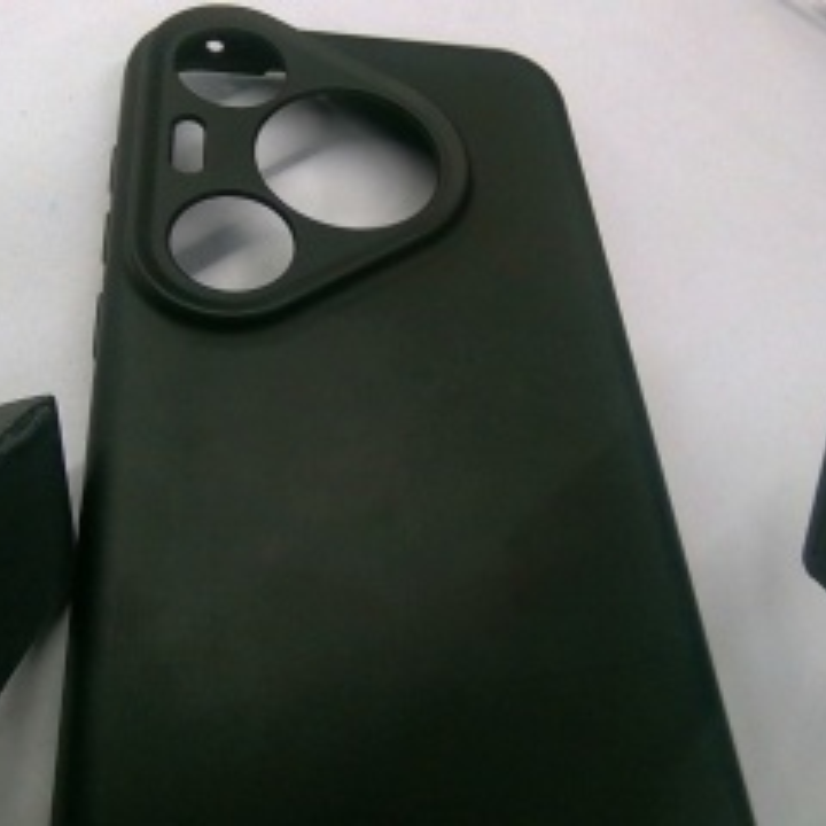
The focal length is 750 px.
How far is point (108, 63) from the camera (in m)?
0.136
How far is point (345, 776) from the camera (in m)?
0.080
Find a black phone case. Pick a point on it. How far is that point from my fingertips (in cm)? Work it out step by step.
Where the fingertips would meet: pixel (424, 426), depth: about 11.2 cm
Black phone case: pixel (387, 628), depth: about 8.8 cm
Ahead = object depth - fingertip depth = 8.8 - 11.2 = -2.4 cm
Right of the fingertips: about -0.6 cm
Down from the fingertips: about 2.3 cm
Straight-line distance = sqrt(ahead^2 + right^2 + down^2) = sqrt((-2.4)^2 + (-0.6)^2 + 2.3^2) = 3.4 cm
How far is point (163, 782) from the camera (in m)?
0.077
